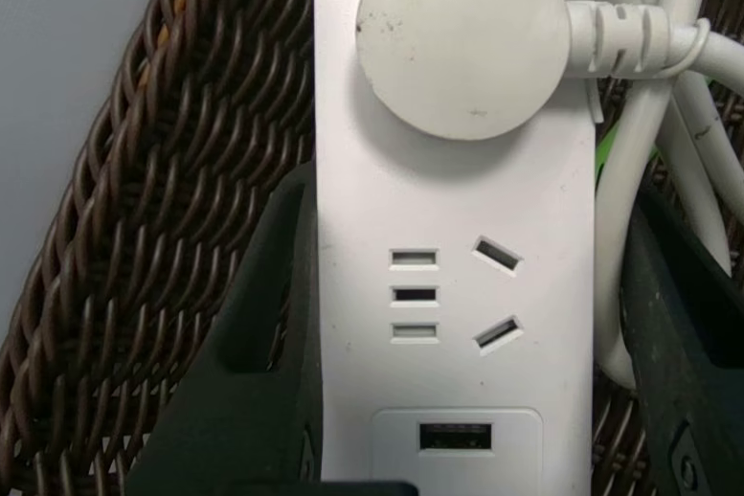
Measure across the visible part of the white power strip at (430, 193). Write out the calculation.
Real size ≈ 5.1 cm
Opposite edges: (318, 195), (593, 192)
Size in the image = sqrt((593 - 318)^2 + (195 - 192)^2) = 275 px
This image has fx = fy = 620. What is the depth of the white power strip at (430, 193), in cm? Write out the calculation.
Distance from the camera = focal length * real size / size in the image = 620 * 5.1 / 275 = 11.5 cm
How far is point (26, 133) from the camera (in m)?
0.138
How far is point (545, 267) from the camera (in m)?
0.115
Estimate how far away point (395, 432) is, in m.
0.117
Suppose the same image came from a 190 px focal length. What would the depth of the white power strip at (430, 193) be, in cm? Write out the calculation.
Distance from the camera = focal length * real size / size in the image = 190 * 5.1 / 275 = 3.5 cm
